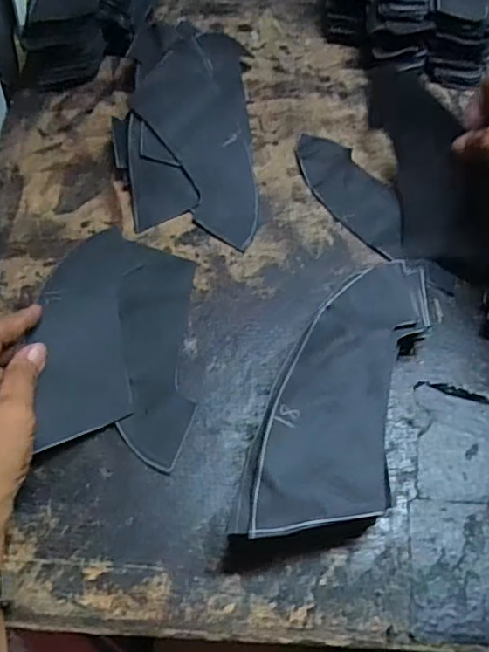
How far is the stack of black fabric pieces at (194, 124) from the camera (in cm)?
47.7
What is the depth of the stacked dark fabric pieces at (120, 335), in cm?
38.5
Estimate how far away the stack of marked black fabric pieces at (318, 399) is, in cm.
34.9
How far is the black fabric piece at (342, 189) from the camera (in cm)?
45.7
